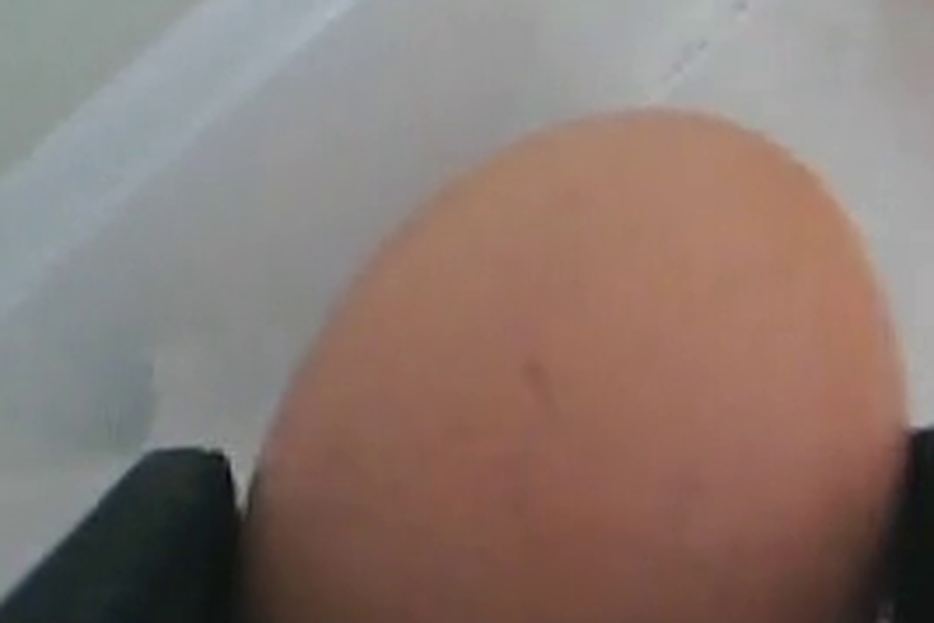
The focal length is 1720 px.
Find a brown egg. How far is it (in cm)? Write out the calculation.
Location: (571, 498)
Edge pixels: (252, 489), (876, 598)
Apparent size = √((876 - 252)² + (598 - 489)²) = 633 px
Physical size ≈ 3.9 cm
Distance from the camera = focal length × physical size / apparent size = 1720 × 3.9 / 633 = 10.6 cm
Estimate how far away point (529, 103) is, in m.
0.155
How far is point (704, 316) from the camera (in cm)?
10.3
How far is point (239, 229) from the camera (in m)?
0.155
